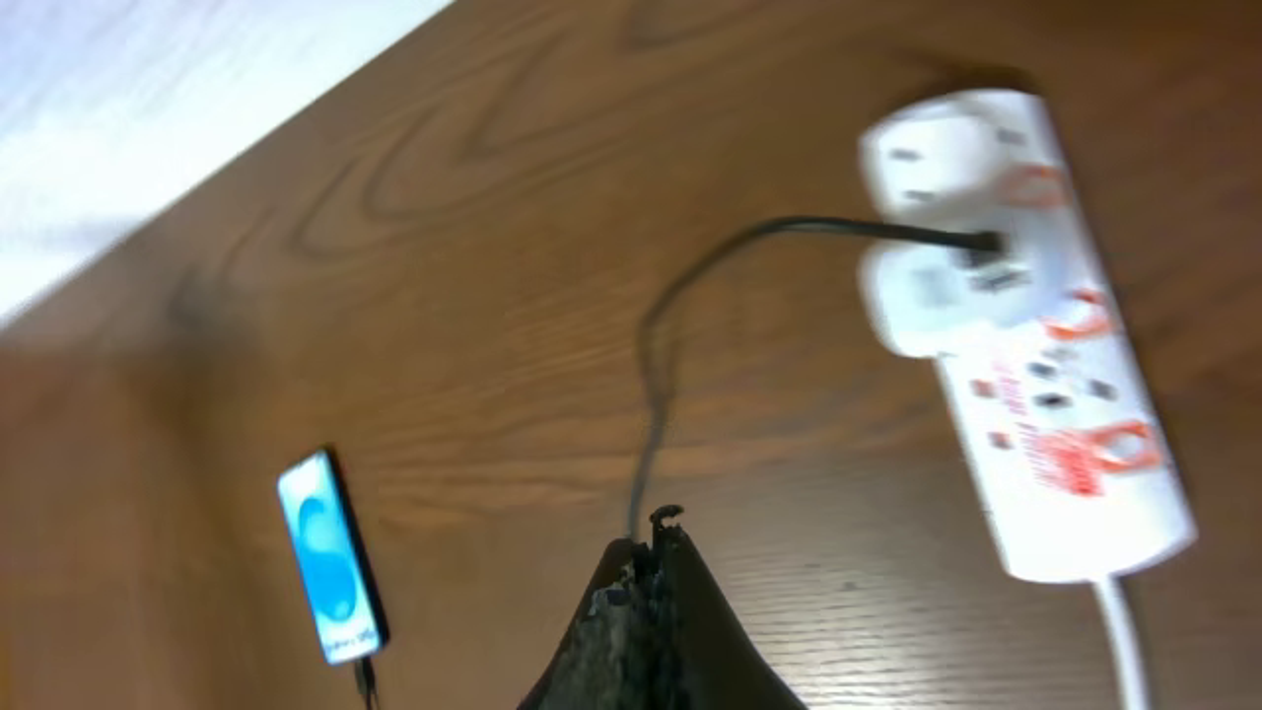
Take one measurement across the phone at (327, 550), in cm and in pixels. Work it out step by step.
Actual size ≈ 15.7 cm
Edges: (301, 462), (360, 656)
Size in the image = √((360 − 301)² + (656 − 462)²) = 203 px
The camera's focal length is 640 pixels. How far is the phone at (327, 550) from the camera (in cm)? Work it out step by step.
Depth = focal length × actual size / size in the image = 640 × 15.7 / 203 = 49.5 cm
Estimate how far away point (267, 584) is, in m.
0.551
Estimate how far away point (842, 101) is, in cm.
31.8
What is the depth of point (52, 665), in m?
0.755
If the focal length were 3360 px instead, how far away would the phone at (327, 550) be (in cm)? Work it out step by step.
Depth = focal length × actual size / size in the image = 3360 × 15.7 / 203 = 259.9 cm
